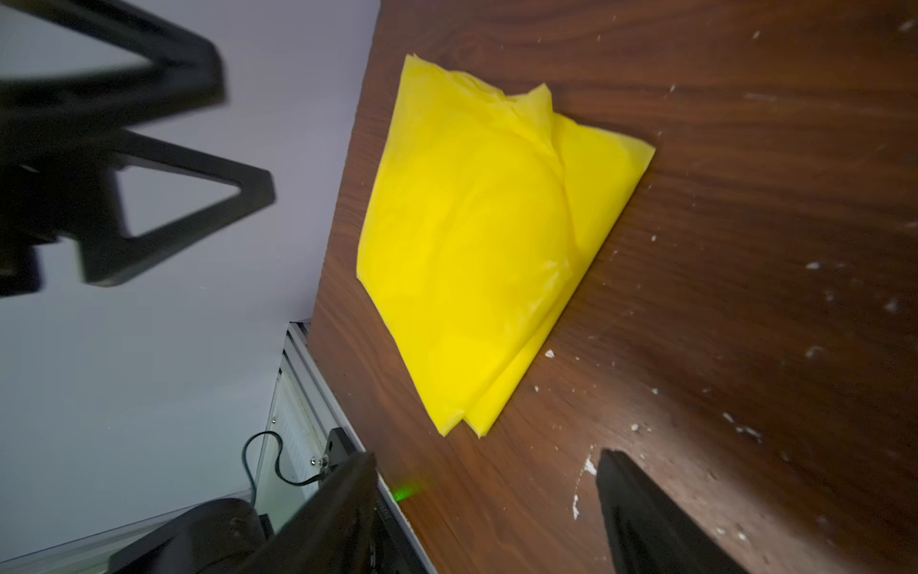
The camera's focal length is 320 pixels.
### Should the TCP slide left or right to align with the cloth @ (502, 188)?
Options: left | right
right

### What is the forward (approach-axis) distance from the jaw tips to the cloth?
Options: 0.032 m | 0.131 m | 0.016 m | 0.064 m
0.131 m

